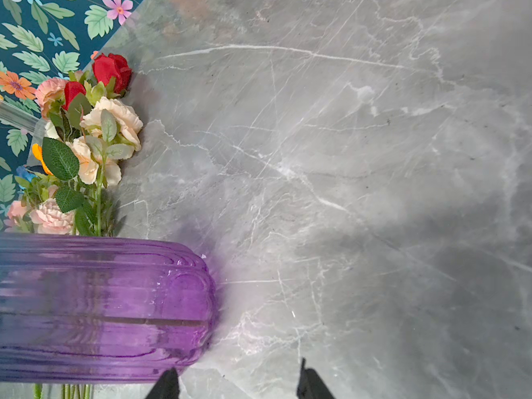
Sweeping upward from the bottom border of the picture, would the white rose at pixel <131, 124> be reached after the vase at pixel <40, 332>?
yes
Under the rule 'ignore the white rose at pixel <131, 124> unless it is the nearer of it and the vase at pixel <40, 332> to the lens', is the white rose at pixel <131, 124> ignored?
yes
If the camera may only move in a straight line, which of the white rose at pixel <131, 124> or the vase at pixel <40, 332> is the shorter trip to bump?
the vase
